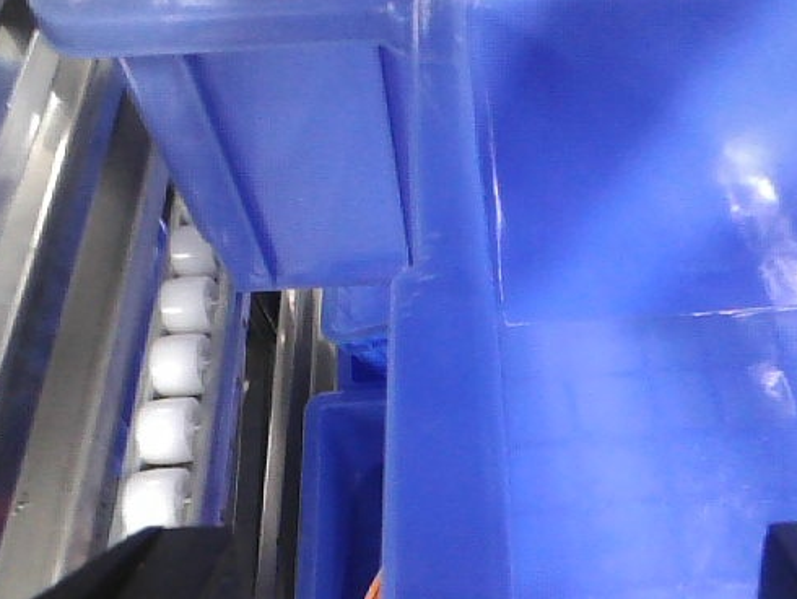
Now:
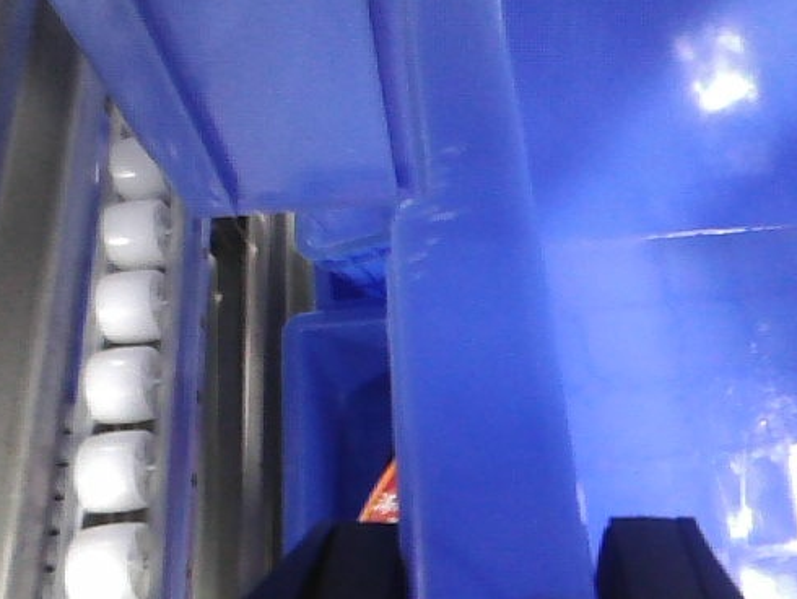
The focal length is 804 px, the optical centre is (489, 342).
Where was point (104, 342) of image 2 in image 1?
[155, 395]
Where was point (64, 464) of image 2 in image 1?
[113, 497]
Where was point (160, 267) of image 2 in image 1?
[206, 332]
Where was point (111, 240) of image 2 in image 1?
[165, 309]
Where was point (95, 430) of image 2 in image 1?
[141, 469]
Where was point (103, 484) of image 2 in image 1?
[145, 514]
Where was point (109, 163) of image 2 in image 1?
[169, 246]
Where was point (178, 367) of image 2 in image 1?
[215, 417]
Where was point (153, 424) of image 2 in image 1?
[191, 465]
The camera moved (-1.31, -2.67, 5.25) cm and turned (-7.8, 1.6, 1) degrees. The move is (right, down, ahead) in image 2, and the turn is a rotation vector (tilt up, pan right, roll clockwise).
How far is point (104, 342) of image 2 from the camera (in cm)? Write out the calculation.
In image 1: (155, 395)
Lens distortion: small
Without the rotation = (155, 395) rotated by (7.8, -1.6, -1) degrees = (128, 291)
Disparity in y = 291 - 342 = -51 px
Pixels from centre = 291 - 342 = -51 px
Depth = (focal length * move down - pixels from centre * move ahead) / disparity = (804 * (-2.67) - (-51) * 5.25) / (-51) = (-2146.68 - (-267.75)) / (-51) = -1878.93 / (-51) = 36.8 cm
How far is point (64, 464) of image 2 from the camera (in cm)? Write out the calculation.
In image 1: (113, 497)
Lens distortion: small
Without the rotation = (113, 497) rotated by (7.8, -1.6, -1) degrees = (94, 394)
Disparity in y = 394 - 464 = -70 px
Pixels from centre = 394 - 342 = 52 px
Depth = (focal length * move down - pixels from centre * move ahead) / disparity = (804 * (-2.67) - 52 * 5.25) / (-70) = (-2146.68 - 273) / (-70) = -2419.68 / (-70) = 34.6 cm
